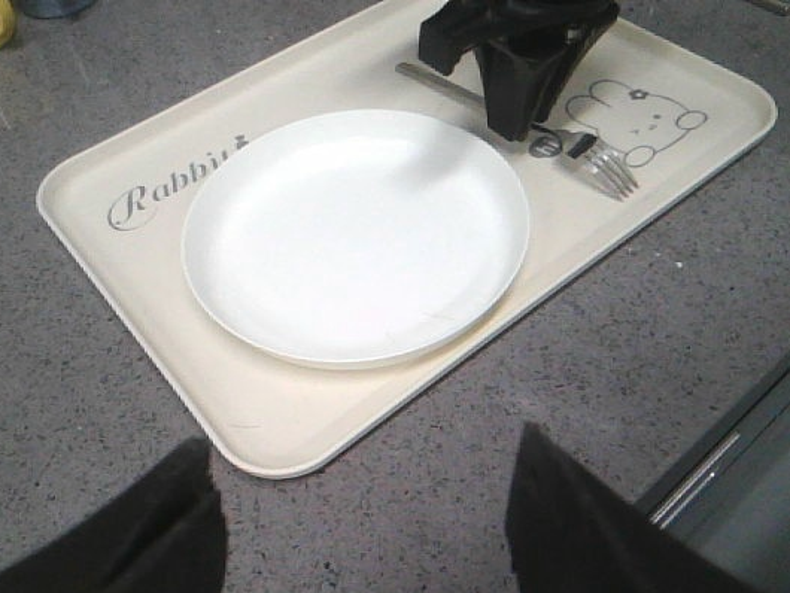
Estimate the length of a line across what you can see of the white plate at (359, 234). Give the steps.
True size: about 18.0 cm
Edge pixels: (184, 239), (526, 239)
Apparent size = 526 - 184 = 342 px
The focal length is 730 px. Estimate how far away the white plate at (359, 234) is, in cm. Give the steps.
Distance = focal length * true size / apparent size = 730 * 18.0 / 342 = 38.4 cm
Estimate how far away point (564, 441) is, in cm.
32.2
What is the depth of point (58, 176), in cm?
44.3
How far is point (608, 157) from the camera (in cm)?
41.5
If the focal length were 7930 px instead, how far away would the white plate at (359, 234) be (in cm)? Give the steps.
Distance = focal length * true size / apparent size = 7930 * 18.0 / 342 = 417.4 cm
